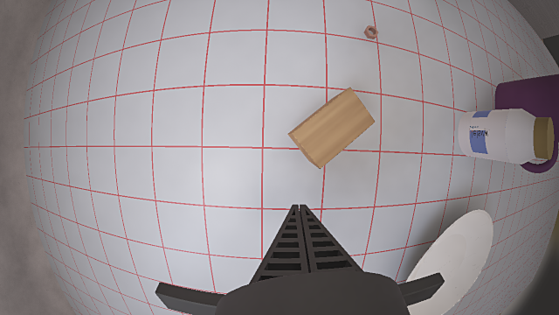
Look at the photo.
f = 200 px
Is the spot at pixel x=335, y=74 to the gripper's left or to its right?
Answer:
Right.
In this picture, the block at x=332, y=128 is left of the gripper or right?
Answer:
Right, that's it.
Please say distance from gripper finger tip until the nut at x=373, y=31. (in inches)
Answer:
It measures 5.6 in.
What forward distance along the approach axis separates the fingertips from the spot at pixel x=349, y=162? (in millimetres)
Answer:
That'd be 31 mm.
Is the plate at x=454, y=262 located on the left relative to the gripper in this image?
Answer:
nope
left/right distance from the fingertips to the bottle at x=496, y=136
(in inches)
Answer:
That's 6.2 in right.
